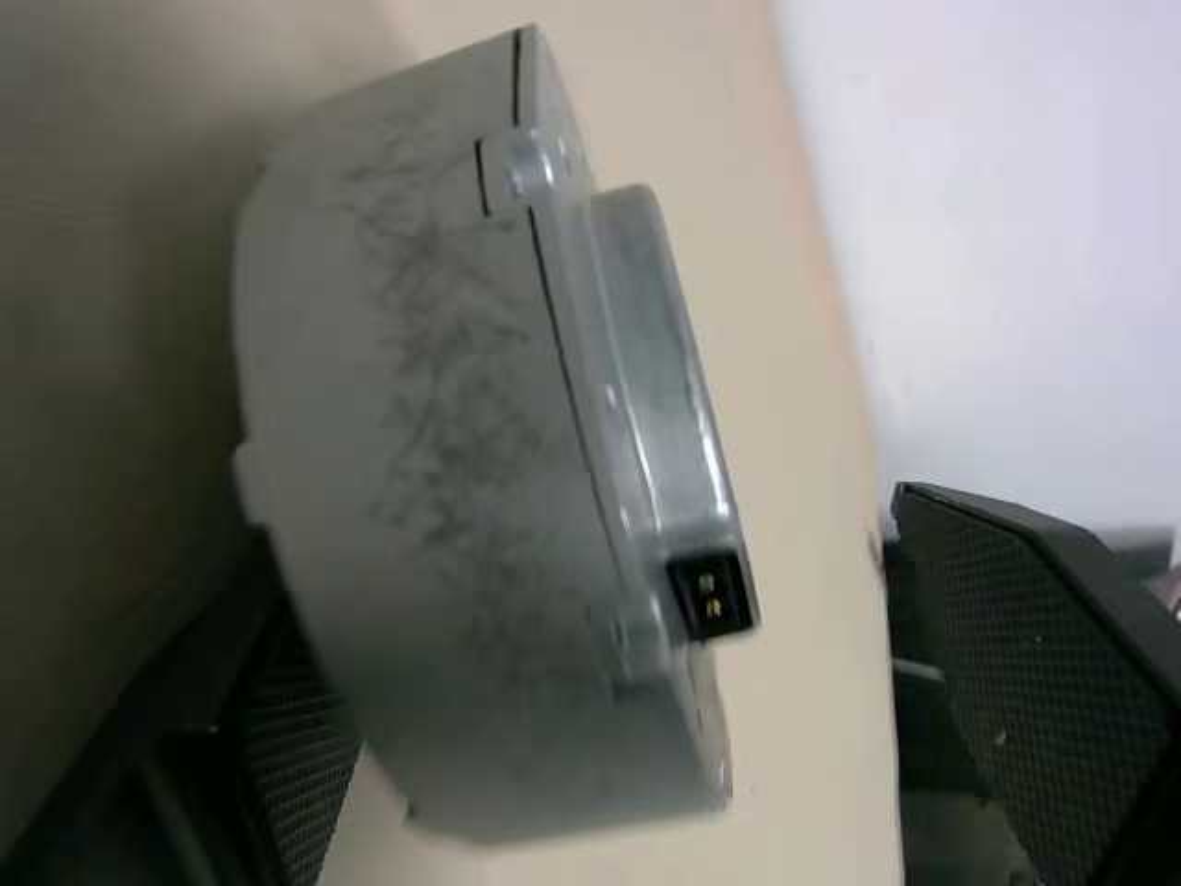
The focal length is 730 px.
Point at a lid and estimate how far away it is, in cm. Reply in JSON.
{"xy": [654, 405], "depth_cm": 6.4}
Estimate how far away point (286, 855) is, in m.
0.066
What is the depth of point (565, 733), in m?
0.065
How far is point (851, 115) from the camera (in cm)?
55.5
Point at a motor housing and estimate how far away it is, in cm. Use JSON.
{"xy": [405, 462], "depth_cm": 5.9}
